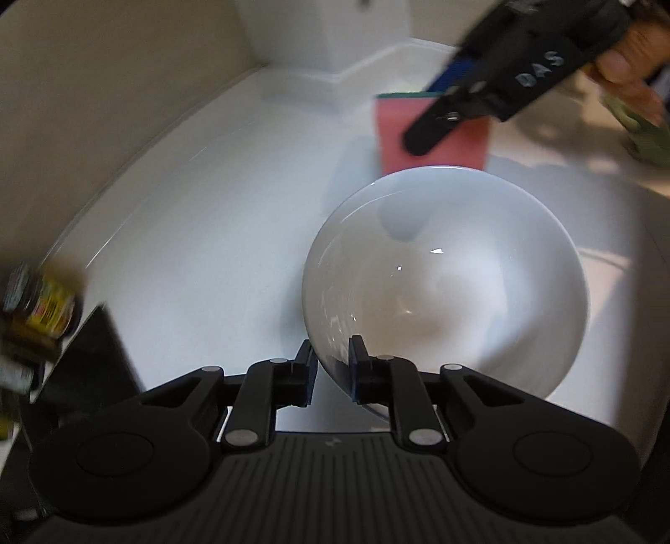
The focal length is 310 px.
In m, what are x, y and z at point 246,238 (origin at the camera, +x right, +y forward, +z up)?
(-0.088, 0.306, 0.037)

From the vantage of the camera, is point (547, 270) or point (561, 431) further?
point (547, 270)

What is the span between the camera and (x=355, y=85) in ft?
1.074

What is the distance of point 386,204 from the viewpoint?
0.196m

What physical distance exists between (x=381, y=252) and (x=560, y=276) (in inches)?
4.54

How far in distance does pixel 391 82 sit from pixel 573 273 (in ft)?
1.112

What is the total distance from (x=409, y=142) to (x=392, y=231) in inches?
2.32

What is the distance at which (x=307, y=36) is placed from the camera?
0.279 metres

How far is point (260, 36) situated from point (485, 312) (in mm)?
414

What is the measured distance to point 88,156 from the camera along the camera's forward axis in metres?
0.275

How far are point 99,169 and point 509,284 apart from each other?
44.3 cm

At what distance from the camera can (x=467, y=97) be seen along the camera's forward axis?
14.2 cm

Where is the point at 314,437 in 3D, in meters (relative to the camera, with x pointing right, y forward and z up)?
(-0.004, 0.062, -0.035)

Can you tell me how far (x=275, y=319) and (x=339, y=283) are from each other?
93 mm

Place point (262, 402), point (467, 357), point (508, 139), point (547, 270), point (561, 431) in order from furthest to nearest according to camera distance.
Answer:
point (508, 139)
point (467, 357)
point (547, 270)
point (262, 402)
point (561, 431)

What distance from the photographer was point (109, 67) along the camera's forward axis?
0.229 meters

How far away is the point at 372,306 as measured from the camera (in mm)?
200

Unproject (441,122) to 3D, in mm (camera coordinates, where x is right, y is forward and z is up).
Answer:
(64, 166, 91)

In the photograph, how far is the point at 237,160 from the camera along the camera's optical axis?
366 millimetres

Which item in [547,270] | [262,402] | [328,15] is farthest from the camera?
[328,15]

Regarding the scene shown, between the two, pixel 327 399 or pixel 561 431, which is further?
pixel 327 399

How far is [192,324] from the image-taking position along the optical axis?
274 mm
